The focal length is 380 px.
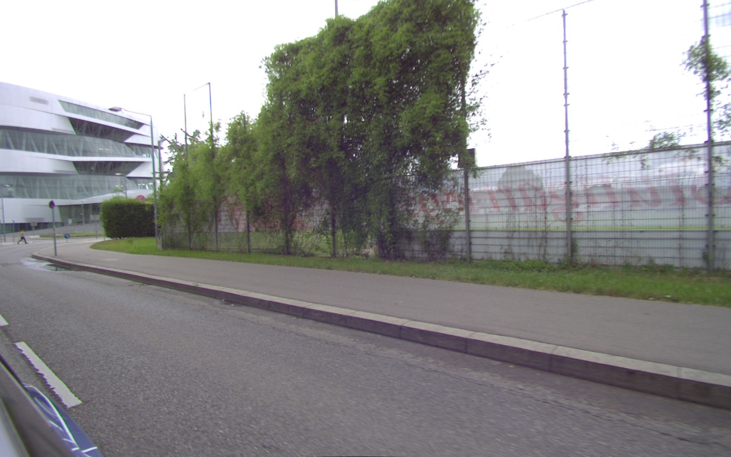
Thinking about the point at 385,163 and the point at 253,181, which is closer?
the point at 385,163

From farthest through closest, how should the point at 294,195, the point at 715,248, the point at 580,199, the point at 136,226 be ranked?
the point at 136,226, the point at 294,195, the point at 580,199, the point at 715,248

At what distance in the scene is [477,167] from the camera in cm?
997

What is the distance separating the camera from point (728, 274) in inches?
293

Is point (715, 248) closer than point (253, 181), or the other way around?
point (715, 248)

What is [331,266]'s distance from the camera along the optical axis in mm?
11265

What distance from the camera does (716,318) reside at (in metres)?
4.78

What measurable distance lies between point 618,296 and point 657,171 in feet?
12.2

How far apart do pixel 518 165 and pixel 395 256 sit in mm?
4516

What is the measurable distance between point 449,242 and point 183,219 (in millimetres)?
15209

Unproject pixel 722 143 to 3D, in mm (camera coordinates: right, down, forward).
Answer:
(7163, -1613, 7504)

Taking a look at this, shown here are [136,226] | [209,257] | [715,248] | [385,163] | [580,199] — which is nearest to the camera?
[715,248]

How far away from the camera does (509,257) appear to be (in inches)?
395

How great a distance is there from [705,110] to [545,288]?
480 cm

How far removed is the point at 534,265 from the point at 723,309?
4.34 metres

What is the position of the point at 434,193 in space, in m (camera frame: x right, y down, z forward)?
(2.19, -0.96, 11.19)

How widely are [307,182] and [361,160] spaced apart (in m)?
2.33

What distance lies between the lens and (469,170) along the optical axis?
10.2 meters

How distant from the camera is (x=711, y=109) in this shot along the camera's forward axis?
7.54 m

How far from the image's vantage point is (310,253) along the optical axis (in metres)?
14.8

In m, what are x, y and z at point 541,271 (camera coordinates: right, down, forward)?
(4.39, 1.03, 9.17)

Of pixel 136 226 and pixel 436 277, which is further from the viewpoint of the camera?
pixel 136 226

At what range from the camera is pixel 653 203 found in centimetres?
814
